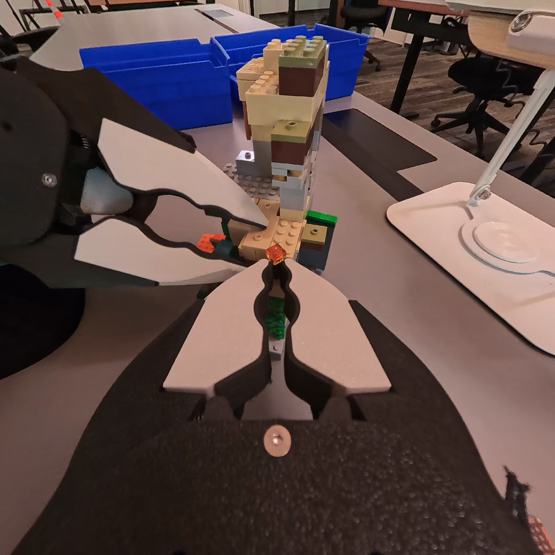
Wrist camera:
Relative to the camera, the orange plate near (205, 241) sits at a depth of 26 cm.
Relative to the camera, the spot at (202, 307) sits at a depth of 9 cm.
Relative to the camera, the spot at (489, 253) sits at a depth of 25 cm.
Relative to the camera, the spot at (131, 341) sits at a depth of 21 cm.
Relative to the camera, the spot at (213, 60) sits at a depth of 55 cm.
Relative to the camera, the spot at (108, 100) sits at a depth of 11 cm.
